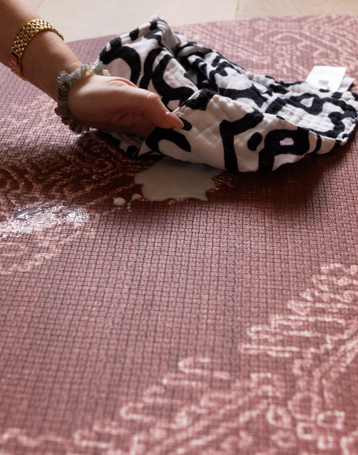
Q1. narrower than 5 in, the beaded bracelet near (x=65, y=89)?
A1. Yes.

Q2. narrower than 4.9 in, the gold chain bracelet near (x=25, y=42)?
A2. Yes.

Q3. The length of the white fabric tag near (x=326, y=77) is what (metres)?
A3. Roughly 0.044 m.

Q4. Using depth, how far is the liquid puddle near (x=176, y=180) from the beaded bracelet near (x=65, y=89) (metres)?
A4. It's about 0.142 m.

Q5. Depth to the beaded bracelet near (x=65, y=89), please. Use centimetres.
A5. Its depth is about 60.6 cm.

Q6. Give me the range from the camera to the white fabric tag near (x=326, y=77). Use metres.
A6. Looks like 0.724 m.

